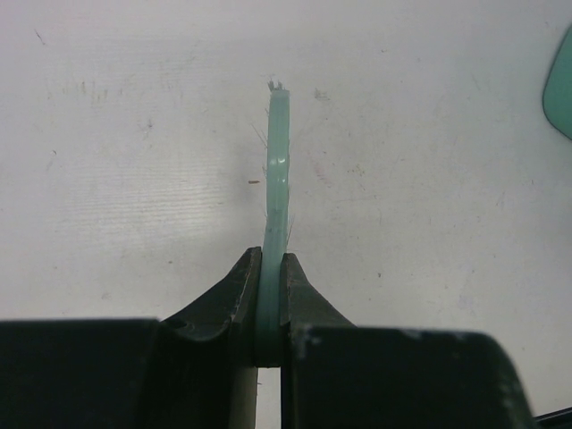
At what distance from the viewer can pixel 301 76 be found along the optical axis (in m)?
0.40

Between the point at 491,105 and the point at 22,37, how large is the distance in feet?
1.79

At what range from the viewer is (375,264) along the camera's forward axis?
0.42 meters

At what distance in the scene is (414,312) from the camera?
0.43 meters

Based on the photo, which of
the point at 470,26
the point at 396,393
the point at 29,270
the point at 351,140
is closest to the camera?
the point at 396,393

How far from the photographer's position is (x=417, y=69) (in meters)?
0.44

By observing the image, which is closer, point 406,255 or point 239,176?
point 239,176

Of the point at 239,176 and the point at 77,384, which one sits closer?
the point at 77,384

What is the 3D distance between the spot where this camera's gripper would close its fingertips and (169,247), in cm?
25.0

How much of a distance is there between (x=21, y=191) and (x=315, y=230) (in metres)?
0.30

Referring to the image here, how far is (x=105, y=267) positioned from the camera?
1.170 feet

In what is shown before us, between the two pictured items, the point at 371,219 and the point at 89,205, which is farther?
the point at 371,219

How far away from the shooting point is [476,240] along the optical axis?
0.45 meters

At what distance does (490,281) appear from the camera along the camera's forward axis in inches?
17.82

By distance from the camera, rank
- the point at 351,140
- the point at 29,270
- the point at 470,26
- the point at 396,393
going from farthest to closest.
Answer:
1. the point at 470,26
2. the point at 351,140
3. the point at 29,270
4. the point at 396,393

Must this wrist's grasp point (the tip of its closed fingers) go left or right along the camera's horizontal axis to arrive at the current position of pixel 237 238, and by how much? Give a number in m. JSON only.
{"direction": "left", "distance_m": 0.046}

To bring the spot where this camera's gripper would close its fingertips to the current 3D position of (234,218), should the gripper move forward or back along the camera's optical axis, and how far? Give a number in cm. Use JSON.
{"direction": "forward", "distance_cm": 23.6}

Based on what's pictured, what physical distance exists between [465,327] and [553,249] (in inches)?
6.74

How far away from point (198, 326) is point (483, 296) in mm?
476

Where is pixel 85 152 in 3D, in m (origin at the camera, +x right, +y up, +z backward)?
(-0.202, 0.067, -0.355)

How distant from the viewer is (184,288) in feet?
1.22

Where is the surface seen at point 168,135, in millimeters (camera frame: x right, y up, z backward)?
(-123, 88, -372)

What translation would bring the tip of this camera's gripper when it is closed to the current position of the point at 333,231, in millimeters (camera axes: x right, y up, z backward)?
(63, 3, -260)

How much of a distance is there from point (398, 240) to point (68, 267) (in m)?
0.36

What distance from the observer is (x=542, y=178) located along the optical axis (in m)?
0.47

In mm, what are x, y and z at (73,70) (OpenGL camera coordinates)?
(-214, 151, -353)

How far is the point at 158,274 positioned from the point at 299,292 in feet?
1.01
